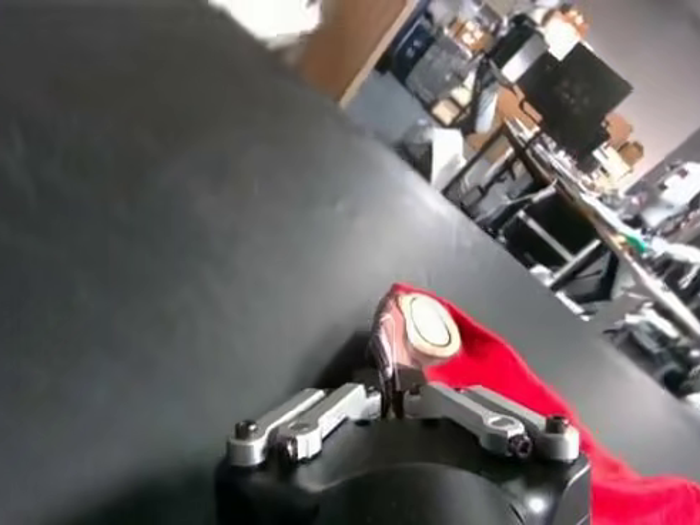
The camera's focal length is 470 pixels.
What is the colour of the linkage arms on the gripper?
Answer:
Silver-grey
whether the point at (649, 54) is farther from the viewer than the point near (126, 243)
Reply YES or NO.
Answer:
YES.
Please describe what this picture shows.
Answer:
A robotic gripper is positioned at an object with a pale round end beside a red cloth on a dark surface, with a cluttered workspace in the background.
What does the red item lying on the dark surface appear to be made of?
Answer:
It appears to be made of fabric.
